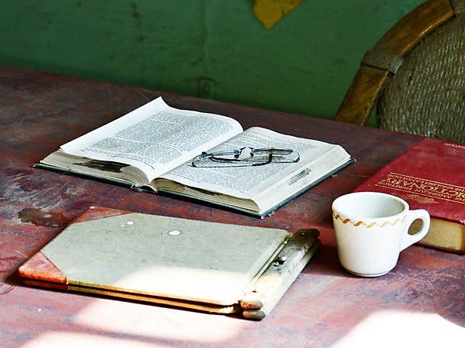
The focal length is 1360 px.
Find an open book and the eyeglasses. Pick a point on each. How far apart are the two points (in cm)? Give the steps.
Open book: pixel (187, 136), depth ~ 174.1 cm
Eyeglasses: pixel (245, 157), depth ~ 167.3 cm
Gap across the image ~ 7.5 cm
Depth gap = 174.1 - 167.3 = 6.8 cm
Total distance = sqrt(gap across the image**2 + depth gap**2) = sqrt(7.5**2 + 6.8**2) = 10.1 cm
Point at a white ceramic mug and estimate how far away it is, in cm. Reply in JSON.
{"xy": [373, 231], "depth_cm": 141.3}
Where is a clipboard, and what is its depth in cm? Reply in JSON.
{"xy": [172, 262], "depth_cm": 144.1}
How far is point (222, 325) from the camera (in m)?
1.36
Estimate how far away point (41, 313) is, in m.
1.39
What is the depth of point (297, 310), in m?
1.38
